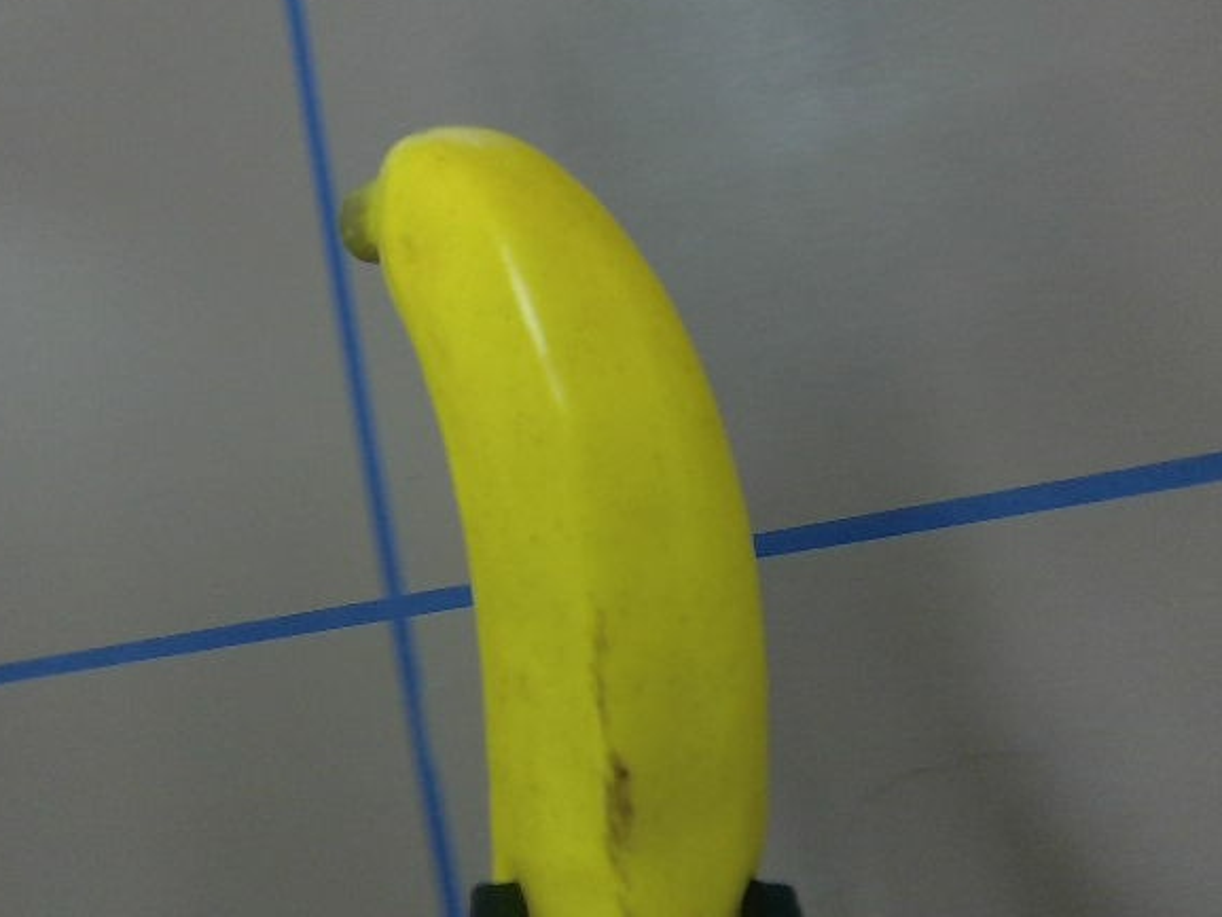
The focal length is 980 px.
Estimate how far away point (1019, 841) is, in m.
0.358
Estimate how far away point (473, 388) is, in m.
0.145
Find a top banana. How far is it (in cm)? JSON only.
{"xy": [604, 524], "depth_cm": 13.0}
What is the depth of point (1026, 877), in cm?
35.7
